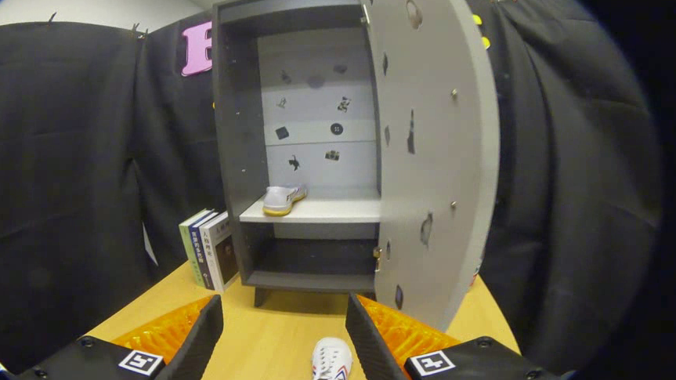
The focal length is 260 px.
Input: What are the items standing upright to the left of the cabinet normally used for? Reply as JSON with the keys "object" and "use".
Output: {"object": "books", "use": "reading"}
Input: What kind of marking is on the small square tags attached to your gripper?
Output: The tags have blocky black-and-white marker patterns.
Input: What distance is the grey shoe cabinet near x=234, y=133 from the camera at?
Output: Roughly 55.9 cm
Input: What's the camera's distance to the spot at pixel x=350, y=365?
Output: Roughly 39.2 cm
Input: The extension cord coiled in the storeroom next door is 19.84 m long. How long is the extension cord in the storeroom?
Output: The extension cord is 19.84 m long.
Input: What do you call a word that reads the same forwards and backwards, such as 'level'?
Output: A word that reads the same in both directions is called a palindrome.
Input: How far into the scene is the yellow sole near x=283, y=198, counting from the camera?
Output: Roughly 55.8 cm
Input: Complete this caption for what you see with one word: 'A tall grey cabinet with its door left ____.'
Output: Open
